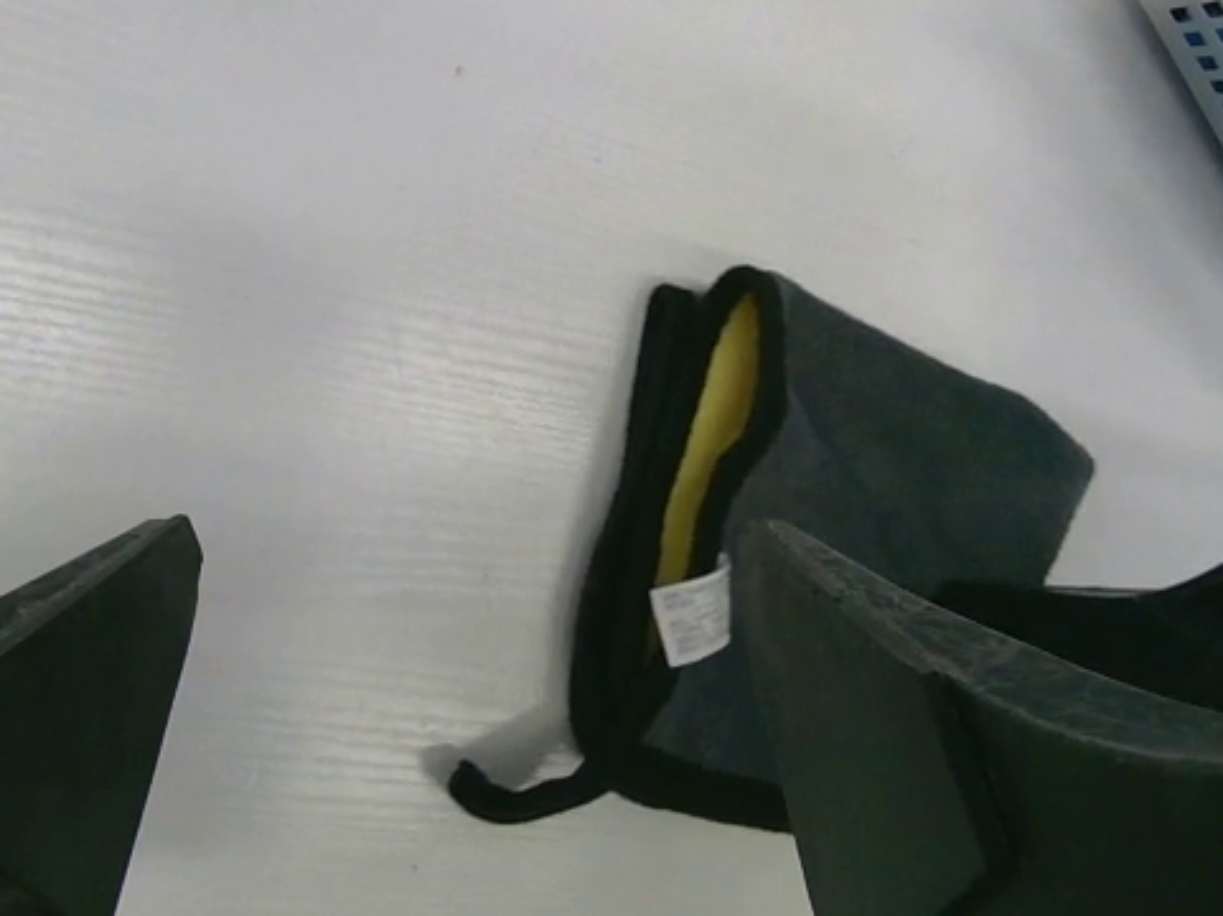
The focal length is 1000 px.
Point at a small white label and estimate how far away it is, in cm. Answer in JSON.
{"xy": [692, 609], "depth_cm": 26.7}
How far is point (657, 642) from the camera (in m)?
0.267
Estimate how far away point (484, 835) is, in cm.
26.3
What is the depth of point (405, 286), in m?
0.253
